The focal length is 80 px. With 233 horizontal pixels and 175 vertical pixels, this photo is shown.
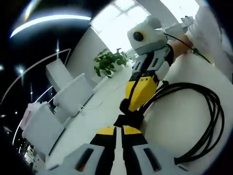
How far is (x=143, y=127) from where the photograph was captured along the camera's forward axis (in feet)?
0.413

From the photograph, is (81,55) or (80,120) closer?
(80,120)

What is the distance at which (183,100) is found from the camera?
10.4 cm

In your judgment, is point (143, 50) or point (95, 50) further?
point (95, 50)

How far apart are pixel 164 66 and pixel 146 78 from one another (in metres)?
0.038

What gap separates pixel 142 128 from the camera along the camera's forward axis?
0.125 meters

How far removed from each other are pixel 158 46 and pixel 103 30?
2820 mm

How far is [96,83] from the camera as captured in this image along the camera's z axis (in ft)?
4.501

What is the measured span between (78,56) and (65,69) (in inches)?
37.02

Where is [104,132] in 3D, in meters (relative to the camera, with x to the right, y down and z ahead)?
(-0.018, 0.053, 0.083)

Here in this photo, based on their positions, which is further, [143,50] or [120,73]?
[120,73]

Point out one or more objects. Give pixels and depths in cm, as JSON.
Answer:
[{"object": "green plant", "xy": [109, 62], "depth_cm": 79.1}, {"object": "smooth white desktop", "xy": [171, 131], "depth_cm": 8.2}, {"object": "flat black Velcro strap", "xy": [128, 118], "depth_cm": 13.0}]

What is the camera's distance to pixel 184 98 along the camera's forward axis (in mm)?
105

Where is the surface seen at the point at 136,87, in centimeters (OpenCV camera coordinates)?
(2.5, -0.1, 11.5)

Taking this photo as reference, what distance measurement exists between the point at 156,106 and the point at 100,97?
420 mm

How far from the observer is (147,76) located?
111 mm

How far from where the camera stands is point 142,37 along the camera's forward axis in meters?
0.121

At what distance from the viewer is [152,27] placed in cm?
10.5
